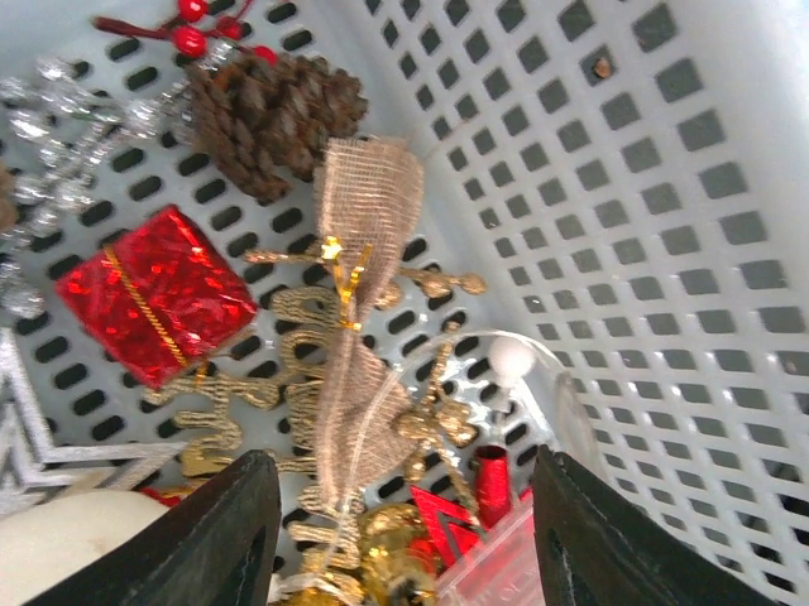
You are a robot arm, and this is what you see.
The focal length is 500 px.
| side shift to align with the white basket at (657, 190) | Right 5.3 cm |
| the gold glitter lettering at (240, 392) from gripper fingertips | 7.9 cm |
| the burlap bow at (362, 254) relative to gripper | Left 1.5 cm; up 2.2 cm; forward 6.6 cm |
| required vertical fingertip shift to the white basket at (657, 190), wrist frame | Up 4.8 cm |
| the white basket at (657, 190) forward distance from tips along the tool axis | 3.5 cm |
